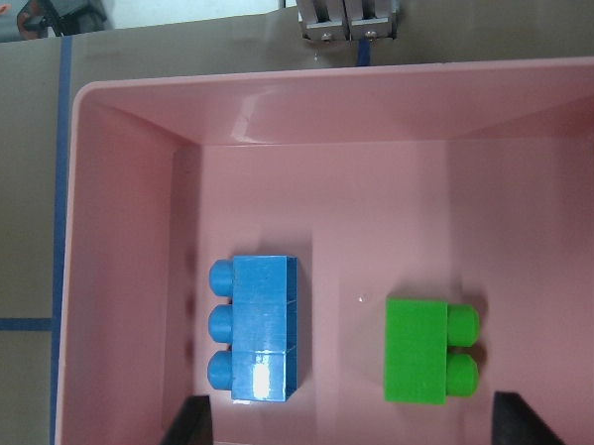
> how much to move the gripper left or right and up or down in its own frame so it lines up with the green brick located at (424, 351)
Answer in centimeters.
6 to the right, then 3 down
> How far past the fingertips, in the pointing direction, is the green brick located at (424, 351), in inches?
5
